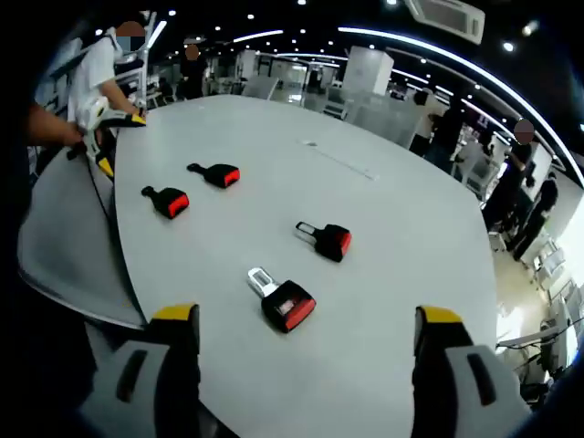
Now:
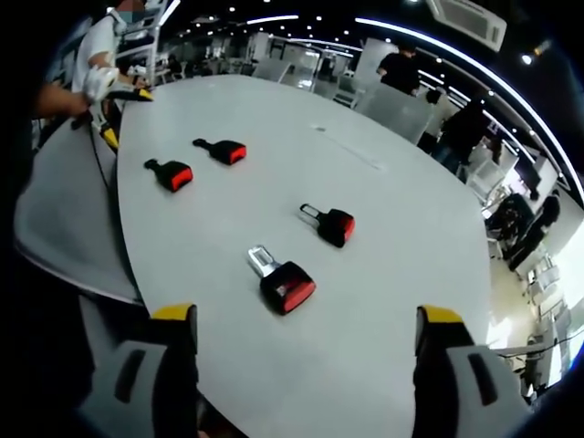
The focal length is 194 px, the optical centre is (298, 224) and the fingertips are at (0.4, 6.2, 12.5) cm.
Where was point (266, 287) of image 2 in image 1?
[268, 307]
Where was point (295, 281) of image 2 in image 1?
[295, 299]
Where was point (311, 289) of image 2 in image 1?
[312, 306]
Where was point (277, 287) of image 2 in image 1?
[278, 307]
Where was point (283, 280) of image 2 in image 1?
[283, 299]
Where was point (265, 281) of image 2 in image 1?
[266, 301]
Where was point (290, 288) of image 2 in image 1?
[291, 307]
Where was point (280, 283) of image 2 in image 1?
[280, 302]
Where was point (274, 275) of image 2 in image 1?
[274, 294]
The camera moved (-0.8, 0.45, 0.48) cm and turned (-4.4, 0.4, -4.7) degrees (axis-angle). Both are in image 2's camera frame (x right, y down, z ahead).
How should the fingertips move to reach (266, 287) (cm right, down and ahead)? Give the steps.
In image 1: (268, 307)
Lens distortion: small
With the camera's turn undone = (268, 307) rotated by (4.4, -0.4, 4.7) degrees = (262, 287)
Disparity in x = 262 - 266 = -4 px, too small to triangulate
Estimated depth ~ 19.5 cm
Right of the camera ~ -3.4 cm
Down from the camera ~ 6.7 cm
From the fingertips = (right, down, depth) - fingertips = (-3.4, 6.7, 19.5) - (0.4, 6.2, 12.5) = (-3.8, 0.5, 7.0) cm
Would the fingertips close on that exact spot? no
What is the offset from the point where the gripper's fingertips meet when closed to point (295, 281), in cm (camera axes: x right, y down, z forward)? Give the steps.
In image 1: (295, 299)
Lens distortion: small
With the camera's turn undone = (295, 299) rotated by (4.4, -0.4, 4.7) degrees = (288, 282)
Disparity in x = 288 - 295 = -7 px, too small to triangulate
Estimated depth ~ 20.0 cm
Right of the camera ~ -0.4 cm
Down from the camera ~ 6.1 cm
From the fingertips = (right, down, depth) - fingertips = (-0.4, 6.1, 20.0) - (0.4, 6.2, 12.5) = (-0.8, -0.1, 7.5) cm
Would the fingertips close on that exact spot? no
